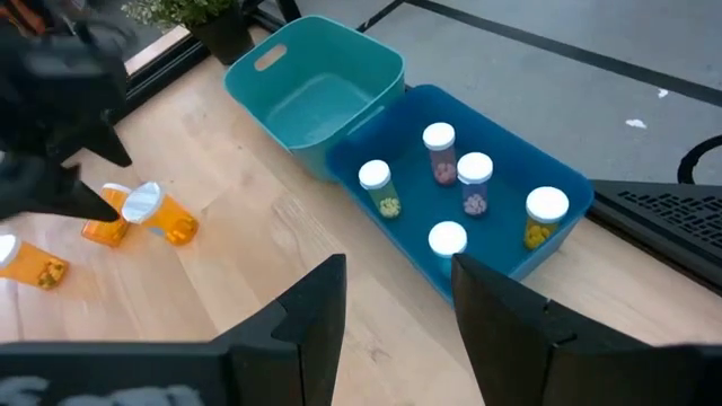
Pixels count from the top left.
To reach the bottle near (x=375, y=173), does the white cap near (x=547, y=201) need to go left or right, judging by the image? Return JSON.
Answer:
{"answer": "left"}
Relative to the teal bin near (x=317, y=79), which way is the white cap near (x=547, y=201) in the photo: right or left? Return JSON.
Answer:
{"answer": "right"}
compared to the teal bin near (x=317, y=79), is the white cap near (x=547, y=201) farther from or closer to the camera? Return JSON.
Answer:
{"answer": "closer"}
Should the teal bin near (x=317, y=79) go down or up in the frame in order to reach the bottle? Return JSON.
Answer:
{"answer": "down"}
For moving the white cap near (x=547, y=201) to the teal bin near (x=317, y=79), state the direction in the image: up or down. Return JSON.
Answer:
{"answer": "up"}
